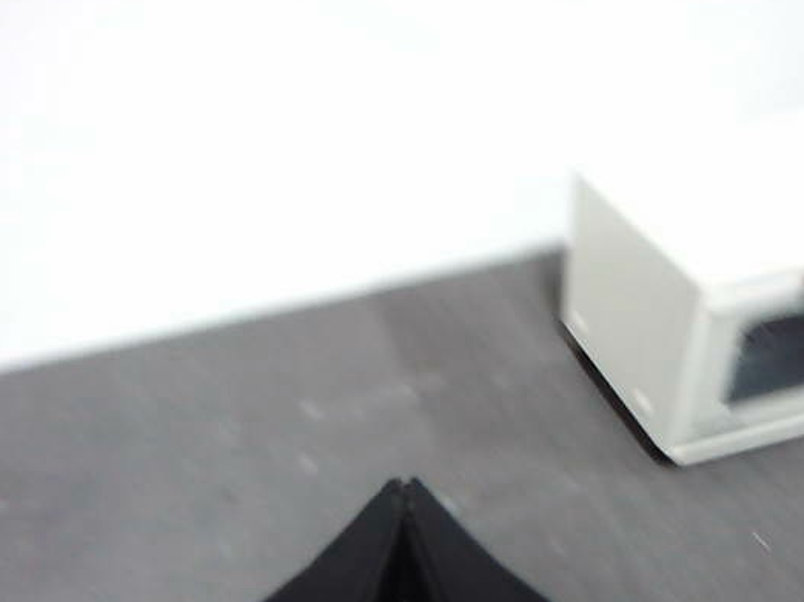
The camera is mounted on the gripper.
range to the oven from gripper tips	427 millimeters
